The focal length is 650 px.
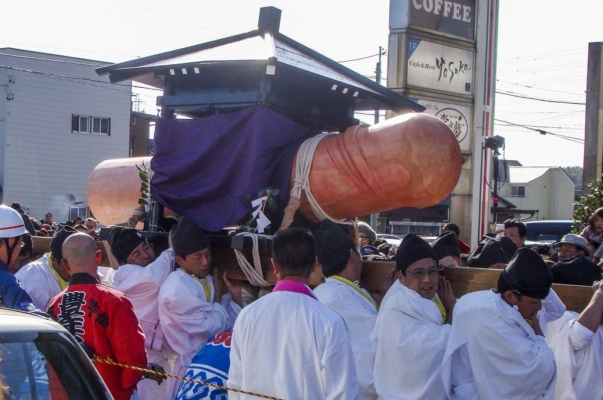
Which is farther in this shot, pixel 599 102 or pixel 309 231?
pixel 599 102

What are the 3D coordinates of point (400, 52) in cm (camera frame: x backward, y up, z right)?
(-1108, 254, 169)

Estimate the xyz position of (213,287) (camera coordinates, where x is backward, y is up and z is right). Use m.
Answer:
(-4.49, -0.61, -0.61)

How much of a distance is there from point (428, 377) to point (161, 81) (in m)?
3.02

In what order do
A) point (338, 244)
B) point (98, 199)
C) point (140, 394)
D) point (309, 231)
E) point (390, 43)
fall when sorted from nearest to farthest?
point (309, 231)
point (338, 244)
point (140, 394)
point (98, 199)
point (390, 43)

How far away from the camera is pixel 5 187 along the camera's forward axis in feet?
75.7

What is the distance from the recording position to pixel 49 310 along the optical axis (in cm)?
361

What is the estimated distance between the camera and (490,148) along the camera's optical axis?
11.6 meters

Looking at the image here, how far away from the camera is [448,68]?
37.8 ft

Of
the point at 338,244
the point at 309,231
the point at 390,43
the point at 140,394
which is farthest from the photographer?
the point at 390,43

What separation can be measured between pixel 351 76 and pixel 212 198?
4.57 feet

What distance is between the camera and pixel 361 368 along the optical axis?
3.77 metres

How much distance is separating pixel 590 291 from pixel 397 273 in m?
1.01

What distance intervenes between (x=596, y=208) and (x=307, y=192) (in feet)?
20.9

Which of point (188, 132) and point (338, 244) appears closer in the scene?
point (338, 244)

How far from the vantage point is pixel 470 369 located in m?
3.33

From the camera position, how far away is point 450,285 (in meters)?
3.66

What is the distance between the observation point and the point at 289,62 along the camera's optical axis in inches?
164

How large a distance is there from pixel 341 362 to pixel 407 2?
9.39 metres

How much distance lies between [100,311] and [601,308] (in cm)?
263

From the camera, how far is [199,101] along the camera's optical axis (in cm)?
469

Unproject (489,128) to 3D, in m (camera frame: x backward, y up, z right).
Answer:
(-11.84, 1.32, 3.45)

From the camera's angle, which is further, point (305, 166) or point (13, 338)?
point (305, 166)
